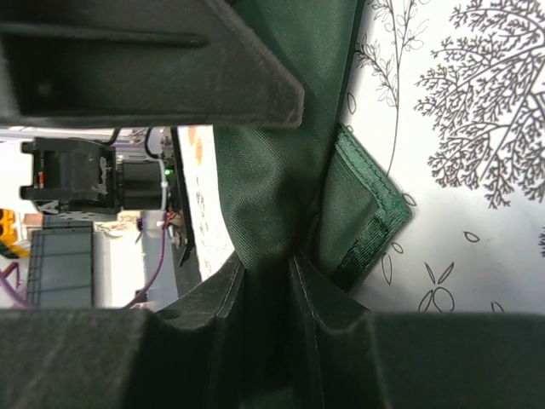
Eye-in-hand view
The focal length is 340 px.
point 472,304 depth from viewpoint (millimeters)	83
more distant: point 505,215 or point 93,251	point 93,251
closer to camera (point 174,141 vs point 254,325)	point 254,325
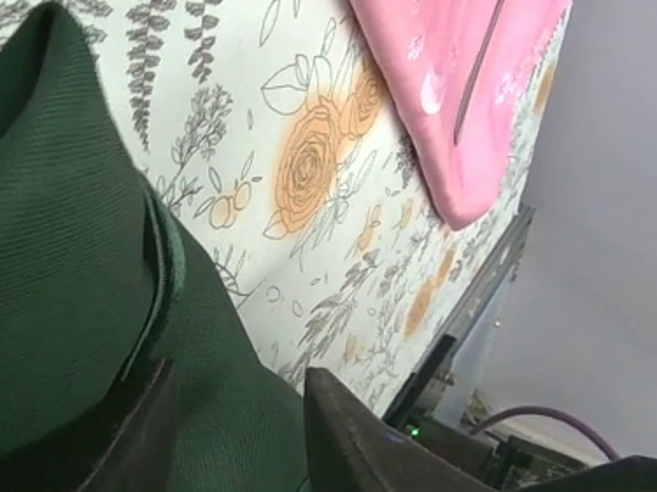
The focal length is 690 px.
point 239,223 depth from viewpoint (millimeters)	193
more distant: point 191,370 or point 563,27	point 563,27
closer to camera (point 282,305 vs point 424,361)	point 282,305
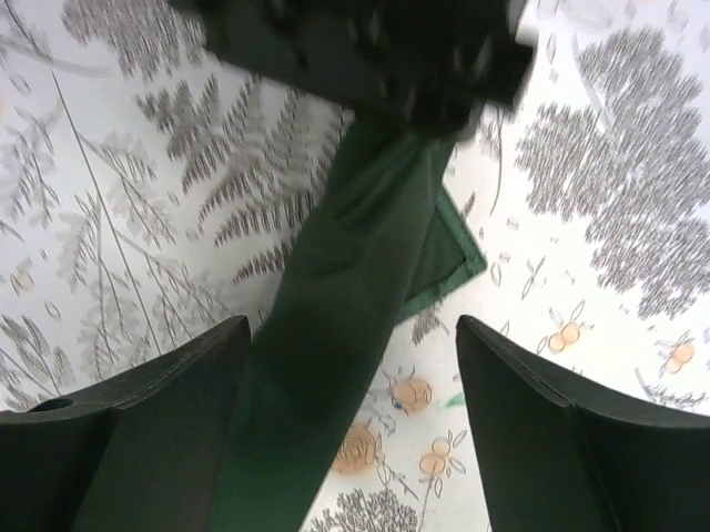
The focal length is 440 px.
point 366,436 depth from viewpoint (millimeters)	206
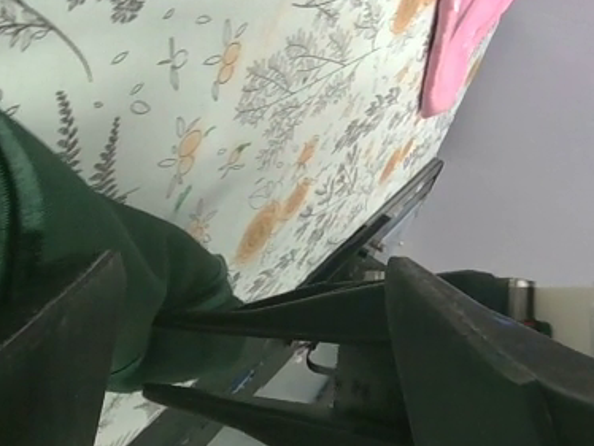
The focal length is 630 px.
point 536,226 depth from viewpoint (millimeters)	810
